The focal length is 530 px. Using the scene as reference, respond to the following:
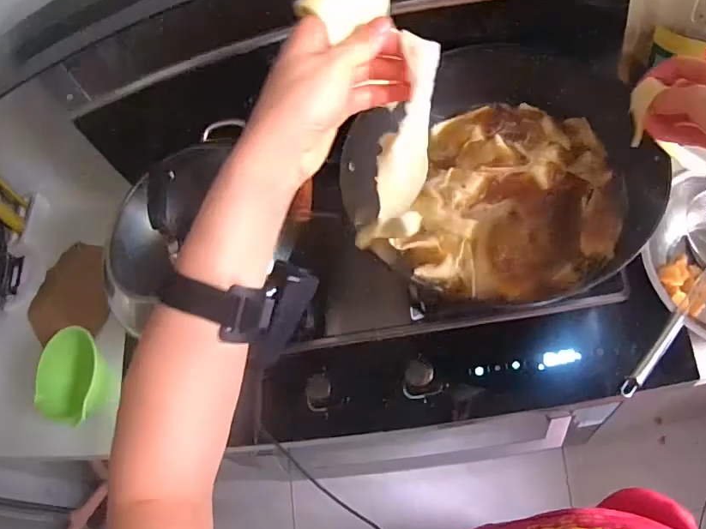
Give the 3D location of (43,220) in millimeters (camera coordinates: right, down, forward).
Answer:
(-653, -105, 970)

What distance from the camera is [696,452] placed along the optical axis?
111.5 cm

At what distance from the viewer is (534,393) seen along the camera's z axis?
2.188 ft

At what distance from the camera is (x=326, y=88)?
30.9 centimetres

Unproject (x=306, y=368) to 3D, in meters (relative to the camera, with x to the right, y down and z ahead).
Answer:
(-0.064, 0.137, 0.694)

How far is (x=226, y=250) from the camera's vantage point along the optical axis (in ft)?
1.009

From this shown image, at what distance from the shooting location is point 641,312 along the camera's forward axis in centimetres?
65.0

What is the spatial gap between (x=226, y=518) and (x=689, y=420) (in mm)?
1399

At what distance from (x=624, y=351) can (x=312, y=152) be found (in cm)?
54.0

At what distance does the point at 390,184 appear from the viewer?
0.401 meters

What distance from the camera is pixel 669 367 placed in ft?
1.906

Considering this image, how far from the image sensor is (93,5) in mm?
539

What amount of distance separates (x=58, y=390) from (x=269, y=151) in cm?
70.2

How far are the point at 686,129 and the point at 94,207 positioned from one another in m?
0.995

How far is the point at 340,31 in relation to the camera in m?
0.337

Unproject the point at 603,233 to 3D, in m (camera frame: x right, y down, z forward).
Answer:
(0.307, -0.043, 0.603)

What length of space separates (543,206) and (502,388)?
0.247m
